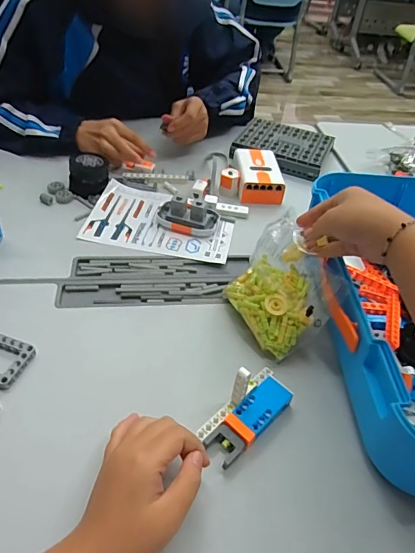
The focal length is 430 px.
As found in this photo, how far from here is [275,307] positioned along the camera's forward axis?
45.6cm

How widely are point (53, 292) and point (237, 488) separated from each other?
30.0cm

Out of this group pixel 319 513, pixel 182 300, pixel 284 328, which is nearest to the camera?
pixel 319 513

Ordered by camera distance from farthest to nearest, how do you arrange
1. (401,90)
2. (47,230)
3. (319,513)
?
(401,90), (47,230), (319,513)

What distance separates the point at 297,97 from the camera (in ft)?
8.689

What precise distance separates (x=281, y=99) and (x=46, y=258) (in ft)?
8.085

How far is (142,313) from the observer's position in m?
0.509

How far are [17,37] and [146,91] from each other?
0.830 feet

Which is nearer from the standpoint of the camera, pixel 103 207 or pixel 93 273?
pixel 93 273

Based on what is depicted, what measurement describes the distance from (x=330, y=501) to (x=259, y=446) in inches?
2.94

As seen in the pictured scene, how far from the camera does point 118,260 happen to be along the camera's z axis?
22.26 inches

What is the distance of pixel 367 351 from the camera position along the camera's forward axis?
1.290ft

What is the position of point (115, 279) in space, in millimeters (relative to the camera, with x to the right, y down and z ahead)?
(-115, 4, 538)

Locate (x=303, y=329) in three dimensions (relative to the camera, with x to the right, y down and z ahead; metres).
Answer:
(0.101, 0.056, 0.451)

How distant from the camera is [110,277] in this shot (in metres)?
0.540

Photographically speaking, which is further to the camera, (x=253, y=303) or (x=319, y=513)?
(x=253, y=303)

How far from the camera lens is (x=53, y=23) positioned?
0.687m

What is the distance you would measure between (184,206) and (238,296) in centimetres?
19.1

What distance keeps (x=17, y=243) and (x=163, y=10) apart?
0.508m

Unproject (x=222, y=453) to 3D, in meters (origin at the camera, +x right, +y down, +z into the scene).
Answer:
(0.014, 0.160, 0.386)

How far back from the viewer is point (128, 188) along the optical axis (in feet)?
2.206

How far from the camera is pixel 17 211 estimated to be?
24.06 inches
